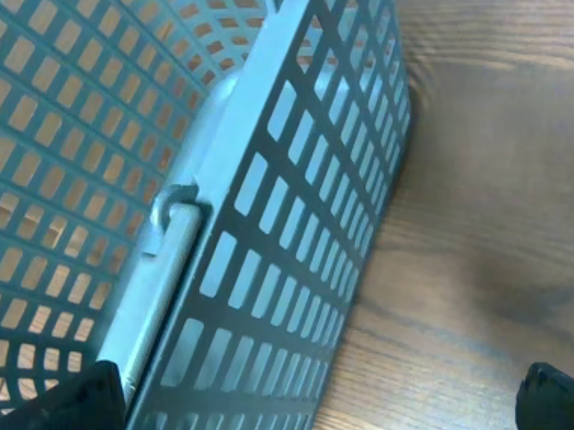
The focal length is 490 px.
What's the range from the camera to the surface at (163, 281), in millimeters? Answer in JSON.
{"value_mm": 141}
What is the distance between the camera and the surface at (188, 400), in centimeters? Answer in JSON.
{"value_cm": 17.7}
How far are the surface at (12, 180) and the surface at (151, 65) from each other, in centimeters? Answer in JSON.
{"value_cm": 16.6}
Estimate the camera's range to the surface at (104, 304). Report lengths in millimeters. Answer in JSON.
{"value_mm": 463}
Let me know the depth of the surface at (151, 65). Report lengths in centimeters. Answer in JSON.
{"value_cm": 46.6}
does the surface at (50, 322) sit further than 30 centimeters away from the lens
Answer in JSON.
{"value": true}
